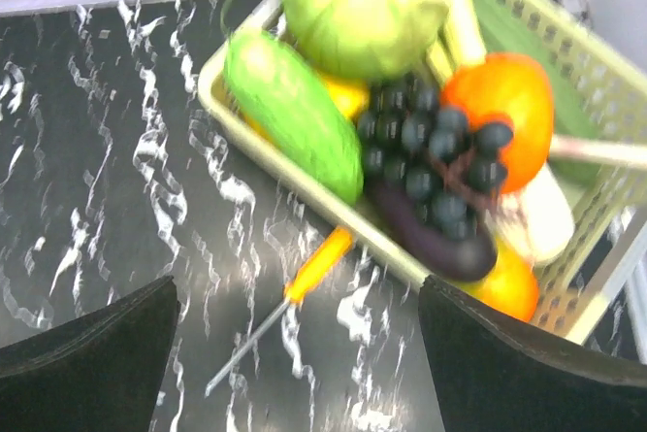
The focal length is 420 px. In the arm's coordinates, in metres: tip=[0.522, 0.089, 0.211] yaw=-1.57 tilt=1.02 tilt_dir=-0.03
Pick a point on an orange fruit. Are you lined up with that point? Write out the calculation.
Orange fruit: at (500, 89)
Spot straight below the gripper: (284, 289)
Error right in the picture ≈ 0.112 m
Error up in the picture ≈ 0.103 m
Picture right, in the arm's axes = (cos(yaw), sin(yaw)) = (cos(-1.57), sin(-1.57)) = (0.001, -1.000)
Picture up, in the arm's axes = (-sin(yaw), cos(yaw)) = (1.000, 0.001)
Move = error right * picture right + error up * picture up = 0.112 * (0.001, -1.000) + 0.103 * (1.000, 0.001) = (0.103, -0.112) m
New position = tip + move = (0.522, 0.089) + (0.103, -0.112) = (0.625, -0.023) m
Distance to move = sqrt(0.103^2 + (-0.112)^2) = 0.152 m
Lined up (within 0.02 m)? 0.152 >= 0.02, so no
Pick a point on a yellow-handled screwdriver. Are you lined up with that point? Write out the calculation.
Yellow-handled screwdriver: at (337, 244)
Spot straight below the gripper: (284, 289)
Error right in the picture ≈ 0.040 m
Error up in the picture ≈ 0.033 m
Picture right, in the arm's axes = (cos(yaw), sin(yaw)) = (cos(-1.57), sin(-1.57)) = (0.001, -1.000)
Picture up, in the arm's axes = (-sin(yaw), cos(yaw)) = (1.000, 0.001)
Move = error right * picture right + error up * picture up = 0.040 * (0.001, -1.000) + 0.033 * (1.000, 0.001) = (0.033, -0.040) m
New position = tip + move = (0.522, 0.089) + (0.033, -0.040) = (0.555, 0.049) m
Distance to move = sqrt(0.033^2 + (-0.040)^2) = 0.052 m
Lined up (within 0.02 m)? 0.052 >= 0.02, so no
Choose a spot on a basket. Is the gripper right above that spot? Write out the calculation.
Basket: at (639, 114)
Spot straight below the gripper: (284, 289)
Error right in the picture ≈ 0.257 m
Error up in the picture ≈ 0.122 m
Picture right, in the arm's axes = (cos(yaw), sin(yaw)) = (cos(-1.57), sin(-1.57)) = (0.001, -1.000)
Picture up, in the arm's axes = (-sin(yaw), cos(yaw)) = (1.000, 0.001)
Move = error right * picture right + error up * picture up = 0.257 * (0.001, -1.000) + 0.122 * (1.000, 0.001) = (0.122, -0.257) m
New position = tip + move = (0.522, 0.089) + (0.122, -0.257) = (0.644, -0.168) m
Distance to move = sqrt(0.122^2 + (-0.257)^2) = 0.284 m
Lined up (within 0.02 m)? 0.284 >= 0.02, so no
